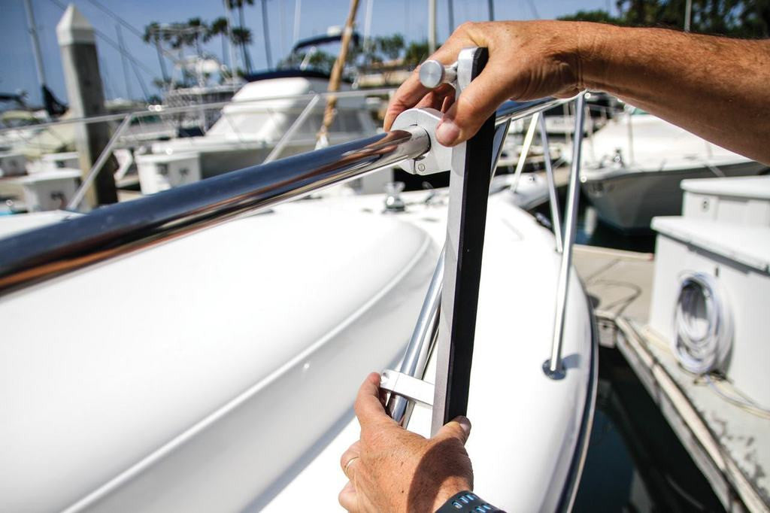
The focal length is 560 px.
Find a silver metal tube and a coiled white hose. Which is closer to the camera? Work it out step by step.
Silver metal tube: at (566, 255), depth ≈ 131.1 cm
Coiled white hose: at (701, 324), depth ≈ 214.7 cm
Compare the depths: 131.1 < 214.7
Closer: silver metal tube
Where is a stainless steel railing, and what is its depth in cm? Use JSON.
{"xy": [185, 110], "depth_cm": 305.5}
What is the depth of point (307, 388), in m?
1.098
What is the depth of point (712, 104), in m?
0.770
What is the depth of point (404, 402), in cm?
77.7
